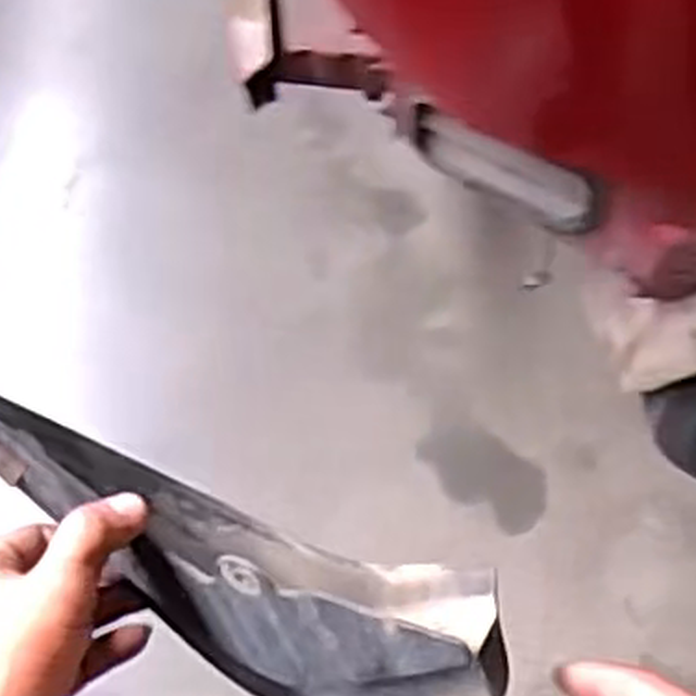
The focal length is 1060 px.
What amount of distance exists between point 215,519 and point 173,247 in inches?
52.34

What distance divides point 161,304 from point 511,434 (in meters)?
0.67

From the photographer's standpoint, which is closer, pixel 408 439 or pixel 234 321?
pixel 408 439

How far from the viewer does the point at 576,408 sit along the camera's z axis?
1435 mm

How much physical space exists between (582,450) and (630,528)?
0.409ft

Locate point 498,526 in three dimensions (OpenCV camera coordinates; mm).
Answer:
(206, 244, 1419)

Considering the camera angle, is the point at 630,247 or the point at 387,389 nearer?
the point at 630,247

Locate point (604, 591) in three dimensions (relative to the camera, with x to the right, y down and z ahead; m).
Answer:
(0.342, 0.324, 1.367)

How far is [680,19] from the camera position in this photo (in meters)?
1.02

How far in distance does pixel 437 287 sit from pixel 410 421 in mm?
205

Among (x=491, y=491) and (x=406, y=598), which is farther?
(x=491, y=491)

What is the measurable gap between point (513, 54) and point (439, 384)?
662 millimetres

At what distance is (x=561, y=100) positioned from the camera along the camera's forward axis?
106.9 centimetres

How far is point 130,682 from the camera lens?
4.612 feet

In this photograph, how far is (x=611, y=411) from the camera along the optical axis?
1.43 metres

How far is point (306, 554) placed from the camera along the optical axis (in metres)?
0.52

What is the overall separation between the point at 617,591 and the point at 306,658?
998 mm

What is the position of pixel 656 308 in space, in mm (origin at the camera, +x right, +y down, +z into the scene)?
(308, -39, 1050)

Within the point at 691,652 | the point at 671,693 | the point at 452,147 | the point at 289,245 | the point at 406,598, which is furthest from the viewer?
the point at 289,245

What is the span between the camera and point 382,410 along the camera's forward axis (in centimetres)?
159.1

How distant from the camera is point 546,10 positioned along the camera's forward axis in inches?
40.25

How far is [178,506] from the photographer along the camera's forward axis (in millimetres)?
528

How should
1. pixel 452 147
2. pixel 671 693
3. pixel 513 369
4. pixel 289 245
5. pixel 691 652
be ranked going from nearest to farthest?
pixel 671 693 < pixel 452 147 < pixel 691 652 < pixel 513 369 < pixel 289 245
